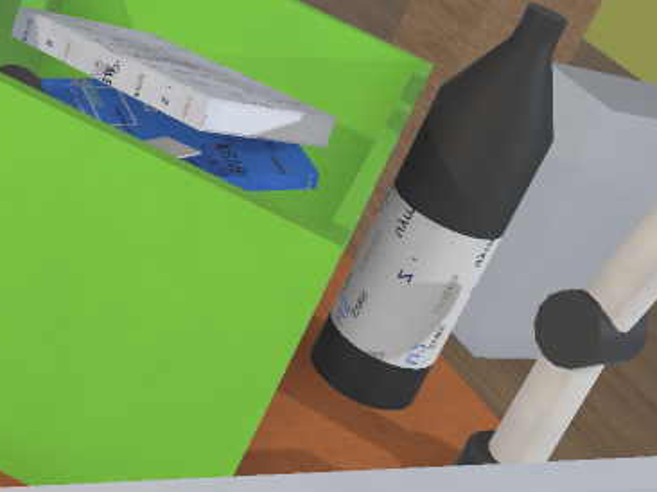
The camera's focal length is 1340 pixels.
Which lies at the greater depth: point [453, 456] or the book near [175, 79]?
Point [453, 456].

How far is it from the book near [175, 79] over to the bottle near [442, 218]?
Approx. 22.4 cm.

what depth is point [560, 331] at
Approx. 89.3 cm.

If you stretched a string from point [560, 331] straight to point [517, 279], how long would it be?
Approx. 206.2 cm.

dist point [453, 456] to point [257, 442]?
Approx. 16.8 cm.

how far apart point [171, 74] and point [523, 254]
Approx. 215.8 cm.

Less than 40 cm between the lens and the bottle near [442, 218]? Reply YES or NO.
NO.

